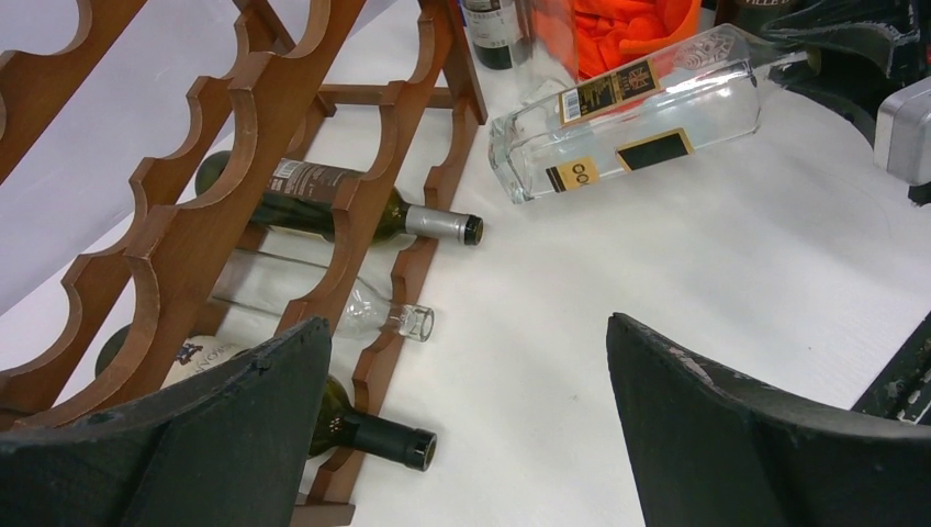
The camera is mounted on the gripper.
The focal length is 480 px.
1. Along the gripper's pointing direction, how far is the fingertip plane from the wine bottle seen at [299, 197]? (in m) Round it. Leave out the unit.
0.25
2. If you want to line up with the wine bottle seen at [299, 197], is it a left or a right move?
left
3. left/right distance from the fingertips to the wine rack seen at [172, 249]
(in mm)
131 left
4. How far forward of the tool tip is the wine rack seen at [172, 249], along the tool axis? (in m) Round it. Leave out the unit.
0.06
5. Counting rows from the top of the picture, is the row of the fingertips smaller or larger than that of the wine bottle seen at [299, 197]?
larger
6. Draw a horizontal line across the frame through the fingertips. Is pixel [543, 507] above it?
no
